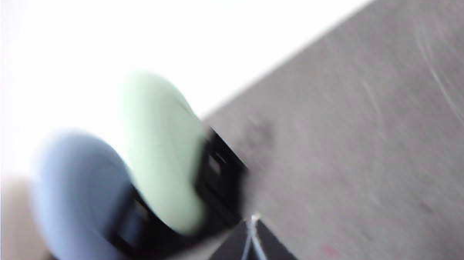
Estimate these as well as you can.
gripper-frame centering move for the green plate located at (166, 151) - 9.0 cm left / 4.9 cm down
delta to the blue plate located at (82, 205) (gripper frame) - 20.9 cm left / 13.4 cm down / 26.7 cm forward
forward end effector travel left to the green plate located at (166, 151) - 22.6 cm
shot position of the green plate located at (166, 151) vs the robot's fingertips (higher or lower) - higher
